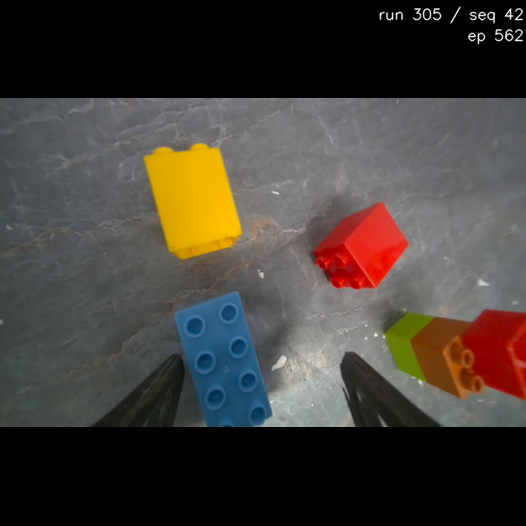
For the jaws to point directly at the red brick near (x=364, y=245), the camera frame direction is up.
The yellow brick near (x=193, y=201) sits 8 cm from the gripper's fingertips.
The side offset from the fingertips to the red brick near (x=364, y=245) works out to 6 cm to the right.
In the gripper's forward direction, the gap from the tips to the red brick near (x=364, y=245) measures 4 cm.
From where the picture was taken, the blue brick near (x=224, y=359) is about 8 cm away.
